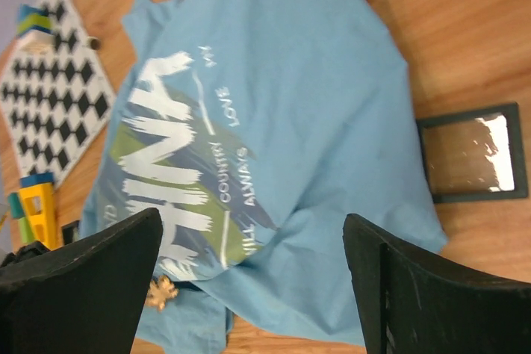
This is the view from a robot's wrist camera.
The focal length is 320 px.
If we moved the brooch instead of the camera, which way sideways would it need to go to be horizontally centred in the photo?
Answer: right
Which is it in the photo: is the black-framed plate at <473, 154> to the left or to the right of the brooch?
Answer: right
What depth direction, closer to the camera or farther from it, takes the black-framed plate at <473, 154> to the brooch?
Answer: farther
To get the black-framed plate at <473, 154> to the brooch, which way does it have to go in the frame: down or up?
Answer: down
